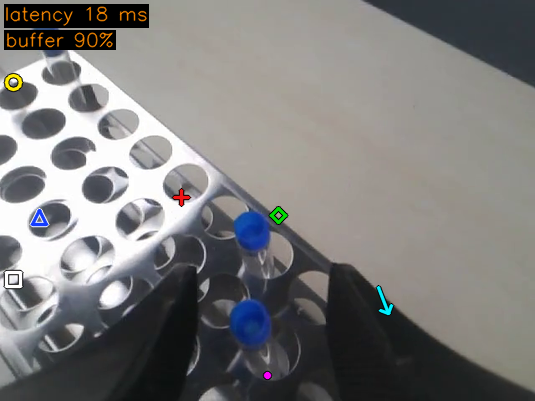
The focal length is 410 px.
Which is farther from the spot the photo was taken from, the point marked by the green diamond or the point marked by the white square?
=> The point marked by the green diamond.
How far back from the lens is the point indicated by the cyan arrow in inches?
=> 3.5 in.
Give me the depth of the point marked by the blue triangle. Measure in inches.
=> 7.4 in.
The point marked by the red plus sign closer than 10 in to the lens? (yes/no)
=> Yes.
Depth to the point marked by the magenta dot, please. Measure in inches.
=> 5.9 in.
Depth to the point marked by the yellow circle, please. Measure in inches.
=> 9.0 in.
